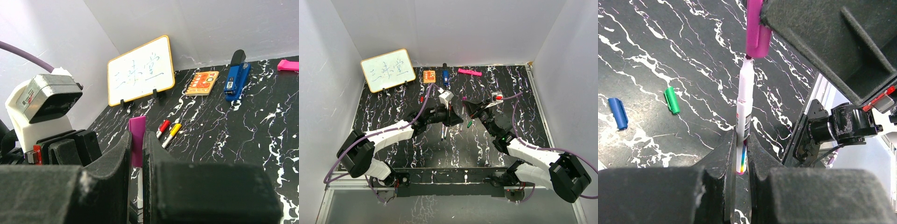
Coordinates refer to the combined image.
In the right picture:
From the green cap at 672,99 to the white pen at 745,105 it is 0.200 m.
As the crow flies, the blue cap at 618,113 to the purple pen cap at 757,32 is 0.234 m.
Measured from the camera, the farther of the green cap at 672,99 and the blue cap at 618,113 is the green cap.
